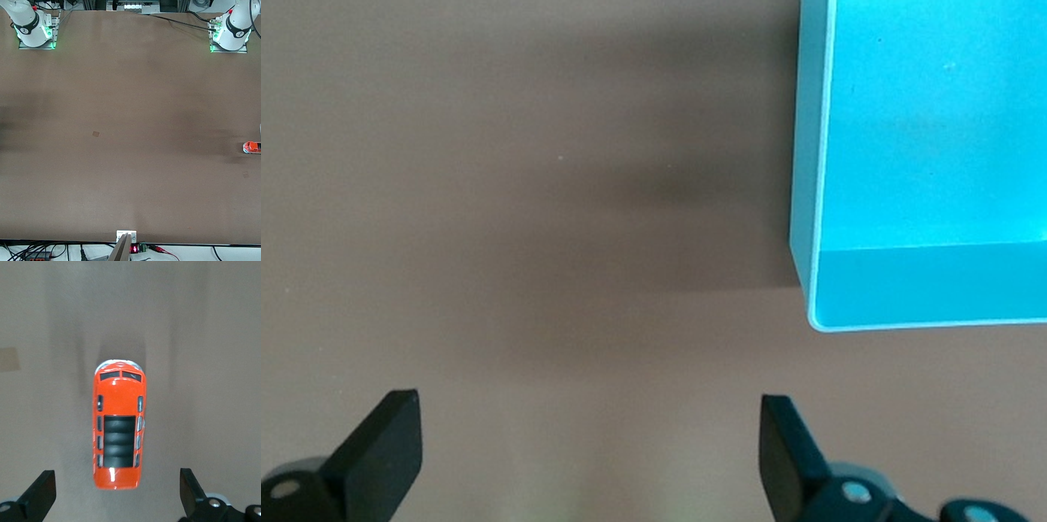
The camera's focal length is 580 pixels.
Work out how far left or right the box at (944, 48) is from the claw. -> My estimate is 24.0 cm to the right.
From the camera, how far is the box at (944, 48)? -> Maybe 41.9 cm.
camera view, up or down, to get the fingers pointed at the box at (944, 48) -> That's a move up.
